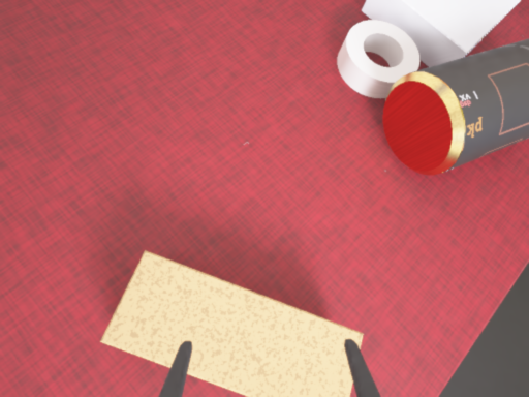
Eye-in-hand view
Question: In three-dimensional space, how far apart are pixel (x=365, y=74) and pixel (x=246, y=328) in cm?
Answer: 19.2

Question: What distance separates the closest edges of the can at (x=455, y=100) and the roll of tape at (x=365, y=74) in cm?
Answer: 1.0

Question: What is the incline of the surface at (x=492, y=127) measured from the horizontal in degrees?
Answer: 46

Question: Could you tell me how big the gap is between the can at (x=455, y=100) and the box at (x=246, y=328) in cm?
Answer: 11.3

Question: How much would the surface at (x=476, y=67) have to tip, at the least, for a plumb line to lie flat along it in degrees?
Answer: 68

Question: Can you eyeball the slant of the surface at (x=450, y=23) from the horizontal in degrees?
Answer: 0

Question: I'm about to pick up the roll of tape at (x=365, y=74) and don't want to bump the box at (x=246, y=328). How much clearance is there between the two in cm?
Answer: 17.1

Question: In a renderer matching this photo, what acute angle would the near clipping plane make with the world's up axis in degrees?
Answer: 67

